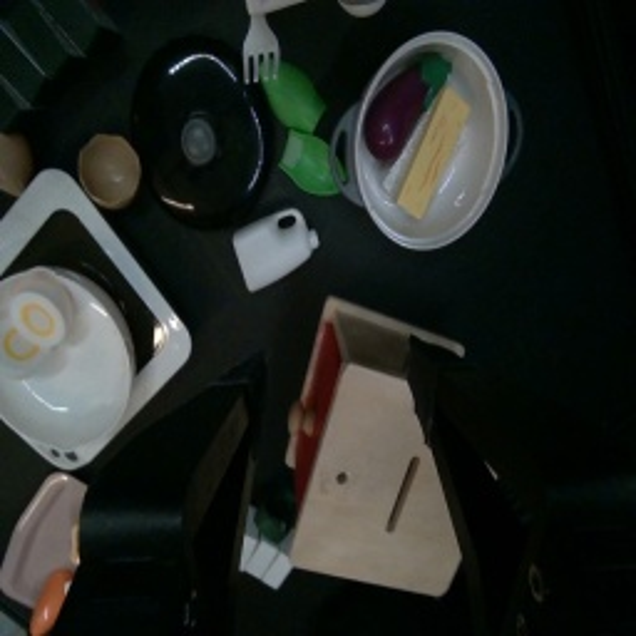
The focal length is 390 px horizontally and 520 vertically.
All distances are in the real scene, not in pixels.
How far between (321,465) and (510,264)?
231mm

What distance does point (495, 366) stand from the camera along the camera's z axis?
1.311 feet

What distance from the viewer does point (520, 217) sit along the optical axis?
0.356 metres

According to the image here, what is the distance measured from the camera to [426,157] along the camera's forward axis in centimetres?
30.8

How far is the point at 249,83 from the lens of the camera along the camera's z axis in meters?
0.289

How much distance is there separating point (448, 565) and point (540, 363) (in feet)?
0.613

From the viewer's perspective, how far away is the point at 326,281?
35.3cm

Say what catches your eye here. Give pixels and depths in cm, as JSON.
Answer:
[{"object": "red box", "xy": [376, 488], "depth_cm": 29.9}, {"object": "egg hal", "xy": [36, 324], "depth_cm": 27.5}, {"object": "white bowl", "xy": [88, 388], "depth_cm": 31.1}]

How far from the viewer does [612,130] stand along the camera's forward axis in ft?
1.109

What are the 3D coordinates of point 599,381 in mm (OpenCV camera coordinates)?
(307, 51, 419)

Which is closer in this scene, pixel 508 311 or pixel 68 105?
pixel 68 105

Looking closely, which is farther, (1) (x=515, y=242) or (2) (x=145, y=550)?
(1) (x=515, y=242)

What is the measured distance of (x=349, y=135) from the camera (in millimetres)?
278

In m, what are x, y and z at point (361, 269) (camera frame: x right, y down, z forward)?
(0.040, -0.034, 0.354)

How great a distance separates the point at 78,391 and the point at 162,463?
0.286 m

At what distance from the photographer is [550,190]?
1.153ft

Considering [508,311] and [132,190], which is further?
[508,311]

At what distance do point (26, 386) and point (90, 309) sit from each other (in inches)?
3.17
